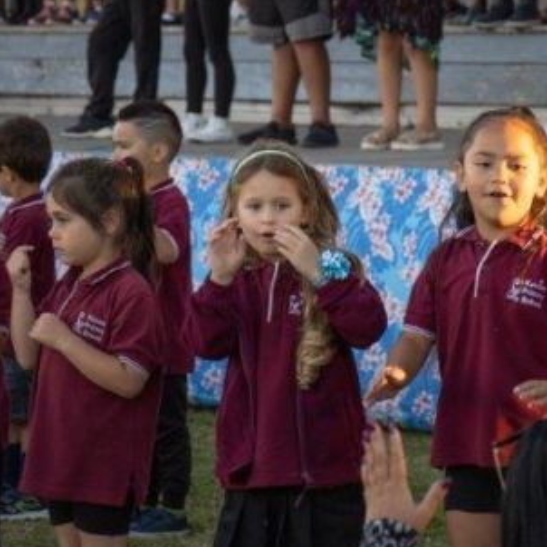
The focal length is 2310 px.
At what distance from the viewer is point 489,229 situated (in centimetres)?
519

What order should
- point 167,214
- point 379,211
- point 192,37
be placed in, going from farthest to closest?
point 192,37, point 379,211, point 167,214

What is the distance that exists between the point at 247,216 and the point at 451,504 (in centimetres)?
80

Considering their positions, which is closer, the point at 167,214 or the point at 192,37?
the point at 167,214

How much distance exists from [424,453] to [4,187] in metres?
2.03

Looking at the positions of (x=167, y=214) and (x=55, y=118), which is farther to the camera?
(x=55, y=118)

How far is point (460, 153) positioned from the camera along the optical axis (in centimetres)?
528

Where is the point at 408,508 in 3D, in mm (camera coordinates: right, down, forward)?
(206, 357, 3518)

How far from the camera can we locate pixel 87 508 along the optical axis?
5502mm

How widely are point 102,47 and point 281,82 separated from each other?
1.38 meters

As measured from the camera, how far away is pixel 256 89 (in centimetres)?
1338

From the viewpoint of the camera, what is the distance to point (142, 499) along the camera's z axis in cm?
551

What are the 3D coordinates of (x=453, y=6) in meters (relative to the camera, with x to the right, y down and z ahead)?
(1.06, -1.57, 13.47)

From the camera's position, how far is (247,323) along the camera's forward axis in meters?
5.33

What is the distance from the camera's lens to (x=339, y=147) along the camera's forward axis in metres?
11.0

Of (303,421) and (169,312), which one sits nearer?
(303,421)

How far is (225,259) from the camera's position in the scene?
17.1ft

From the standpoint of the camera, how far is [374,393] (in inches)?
192

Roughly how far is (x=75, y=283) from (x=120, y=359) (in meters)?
0.31

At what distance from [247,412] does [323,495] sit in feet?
0.85

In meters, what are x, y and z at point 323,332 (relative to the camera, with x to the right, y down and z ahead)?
(0.11, 0.13, 5.24)

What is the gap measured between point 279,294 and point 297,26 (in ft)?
17.8

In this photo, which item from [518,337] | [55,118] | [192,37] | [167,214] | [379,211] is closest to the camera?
[518,337]
